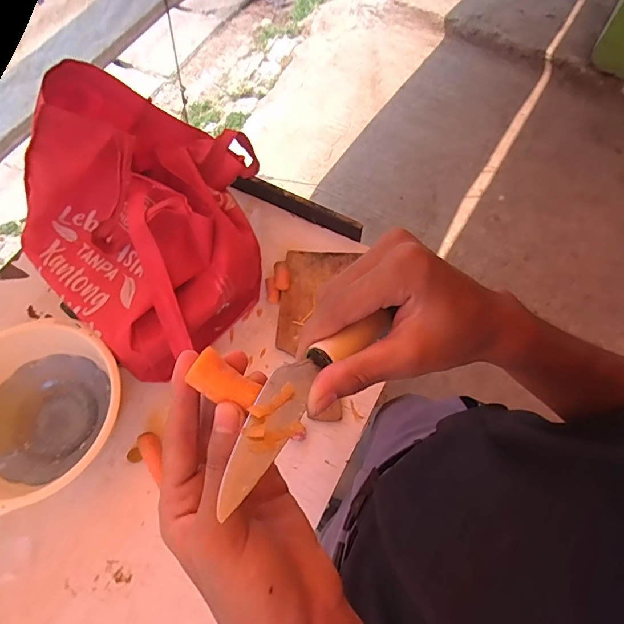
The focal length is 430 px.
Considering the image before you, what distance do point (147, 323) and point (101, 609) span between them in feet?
1.240

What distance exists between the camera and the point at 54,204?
617 millimetres

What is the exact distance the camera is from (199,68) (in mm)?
2388

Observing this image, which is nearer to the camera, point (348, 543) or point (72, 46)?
point (348, 543)

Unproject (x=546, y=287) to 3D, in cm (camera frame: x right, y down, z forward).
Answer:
(88.3, -9.1, 162.6)

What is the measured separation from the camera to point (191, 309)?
0.609 metres

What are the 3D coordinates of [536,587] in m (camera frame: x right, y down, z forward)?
(0.127, 0.156, 0.244)

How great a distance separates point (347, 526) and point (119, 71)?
2.711 metres

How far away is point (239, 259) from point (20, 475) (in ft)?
1.416

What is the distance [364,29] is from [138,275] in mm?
2130

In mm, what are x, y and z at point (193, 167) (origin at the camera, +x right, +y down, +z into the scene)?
(-169, -206, 615)

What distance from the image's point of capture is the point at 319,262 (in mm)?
768

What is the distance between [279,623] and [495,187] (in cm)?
196.1

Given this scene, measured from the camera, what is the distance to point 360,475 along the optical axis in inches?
21.36

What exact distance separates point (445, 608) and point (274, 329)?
1.675 feet

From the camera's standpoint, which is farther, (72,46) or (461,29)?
(461,29)

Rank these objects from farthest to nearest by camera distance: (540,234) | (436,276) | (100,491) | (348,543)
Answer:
(540,234), (100,491), (348,543), (436,276)

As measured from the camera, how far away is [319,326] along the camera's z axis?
233 millimetres

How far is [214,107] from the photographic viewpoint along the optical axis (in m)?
2.125

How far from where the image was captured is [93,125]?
1.757ft

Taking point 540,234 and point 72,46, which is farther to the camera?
point 540,234

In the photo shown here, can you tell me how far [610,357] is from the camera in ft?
1.073

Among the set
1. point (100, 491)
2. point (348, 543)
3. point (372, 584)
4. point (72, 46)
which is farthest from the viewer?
point (72, 46)
